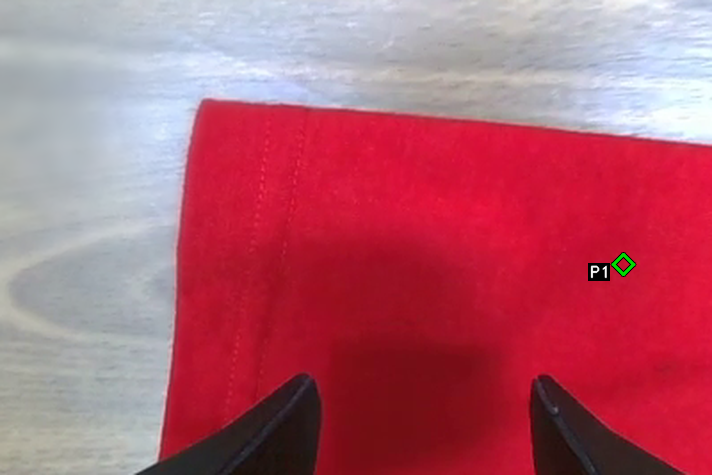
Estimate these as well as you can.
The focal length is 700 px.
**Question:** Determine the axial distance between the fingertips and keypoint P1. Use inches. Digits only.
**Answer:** 1.1

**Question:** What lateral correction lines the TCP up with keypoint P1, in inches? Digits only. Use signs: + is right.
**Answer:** 1.8

